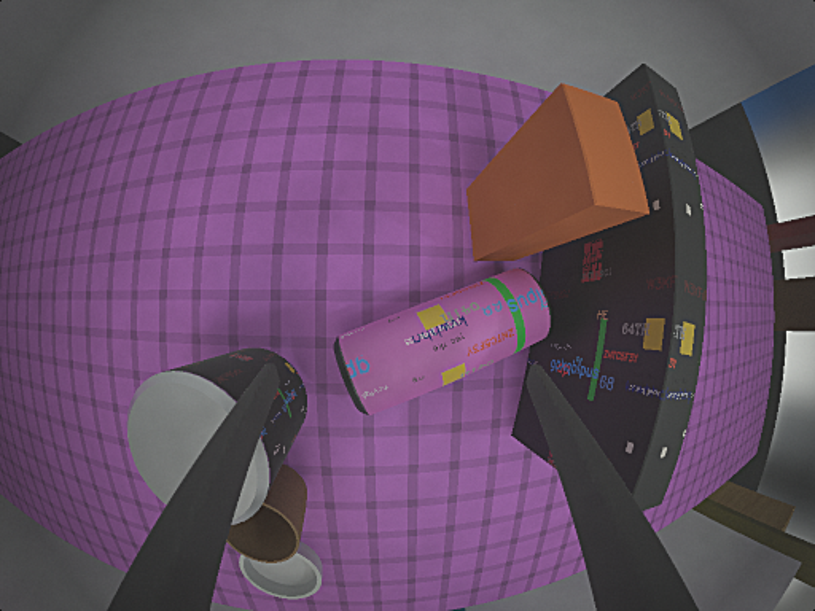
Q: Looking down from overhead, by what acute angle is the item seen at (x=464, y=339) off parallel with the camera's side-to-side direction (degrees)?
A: 21°
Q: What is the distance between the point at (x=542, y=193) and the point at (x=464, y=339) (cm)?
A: 9 cm
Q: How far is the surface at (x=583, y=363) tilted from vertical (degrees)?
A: 0°
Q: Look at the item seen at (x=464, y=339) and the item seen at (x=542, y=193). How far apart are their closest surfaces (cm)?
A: 1 cm
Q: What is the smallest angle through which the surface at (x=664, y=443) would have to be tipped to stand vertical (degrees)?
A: 90°
